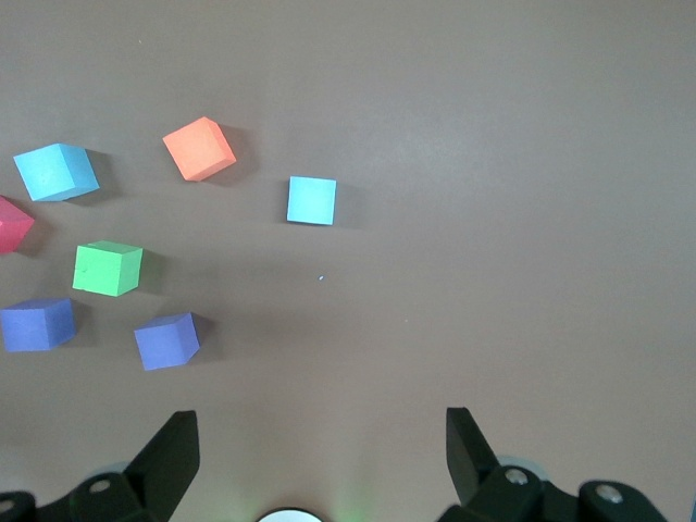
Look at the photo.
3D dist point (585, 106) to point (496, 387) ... 44.3 cm
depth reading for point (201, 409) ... 66.1 cm
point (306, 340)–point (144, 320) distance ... 24.8 cm
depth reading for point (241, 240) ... 62.0 cm
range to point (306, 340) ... 64.7 cm
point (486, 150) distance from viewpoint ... 60.9 cm
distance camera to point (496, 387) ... 66.7 cm
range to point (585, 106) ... 60.2 cm
